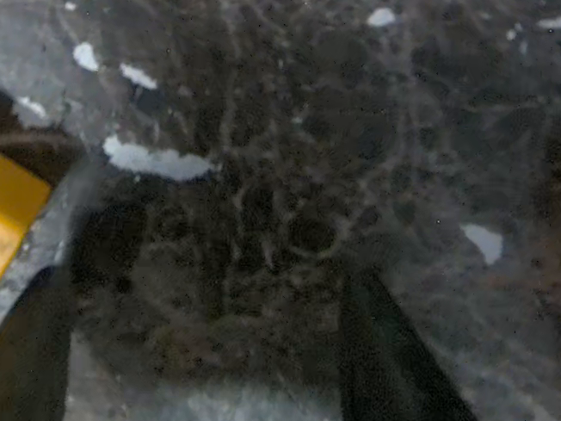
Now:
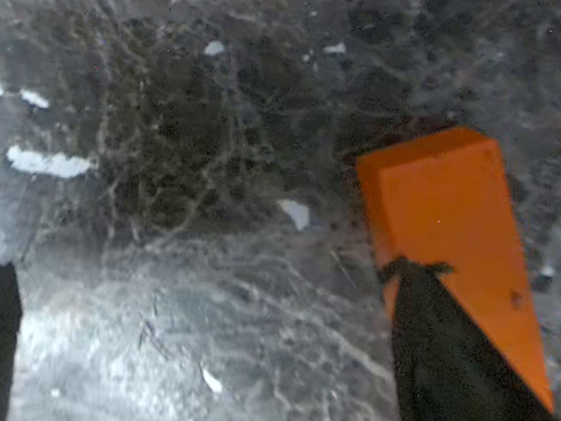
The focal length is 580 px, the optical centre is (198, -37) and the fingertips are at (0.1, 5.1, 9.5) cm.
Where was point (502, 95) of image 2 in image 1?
out of view
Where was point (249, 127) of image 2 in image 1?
[426, 126]
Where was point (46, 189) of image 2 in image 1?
[153, 194]
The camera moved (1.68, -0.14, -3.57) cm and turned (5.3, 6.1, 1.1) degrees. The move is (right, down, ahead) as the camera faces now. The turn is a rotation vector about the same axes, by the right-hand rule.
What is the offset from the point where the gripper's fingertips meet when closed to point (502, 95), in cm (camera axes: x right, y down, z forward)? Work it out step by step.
In image 1: out of view, so can't triangulate
Depth by eye ~ 14.3 cm
Right of the camera ~ 7.5 cm
Down from the camera ~ 3.0 cm
Offset = (right, down, depth) - fingertips = (7.5, 3.0, 14.3) - (0.1, 5.1, 9.5) = (7.4, -2.1, 4.8) cm
Between the fingers? no
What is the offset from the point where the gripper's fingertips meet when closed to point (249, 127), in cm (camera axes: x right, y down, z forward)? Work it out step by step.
In image 1: (426, 126)
Lens distortion: small
Without the rotation = (426, 126) rotated by (-5.3, -6.1, -1.1) degrees = (366, 175)
Disparity in x = 366 - 249 = 117 px
Pixels from centre = 366 - 198 = 168 px
Depth = (focal length * move right - pixels from centre * move ahead) / disparity = (580 * 1.68 - 168 * (-3.57)) / 117 = (974.4 - (-599.76)) / 117 = 1574.16 / 117 = 13.5 cm
Right of the camera ~ 1.2 cm
Down from the camera ~ 3.5 cm
Offset = (right, down, depth) - fingertips = (1.2, 3.5, 13.5) - (0.1, 5.1, 9.5) = (1.1, -1.6, 4.0) cm
Between the fingers? no
